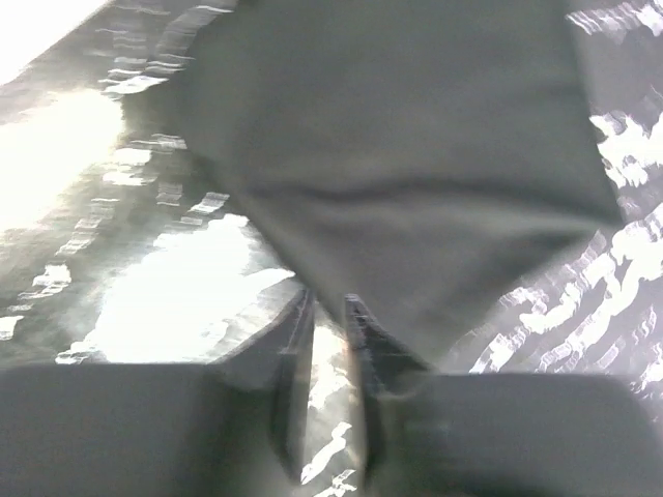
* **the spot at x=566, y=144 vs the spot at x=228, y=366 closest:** the spot at x=228, y=366
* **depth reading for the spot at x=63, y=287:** 201 mm
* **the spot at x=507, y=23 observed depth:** 238 mm
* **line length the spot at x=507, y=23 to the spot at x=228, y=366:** 256 mm
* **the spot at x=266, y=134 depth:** 212 mm
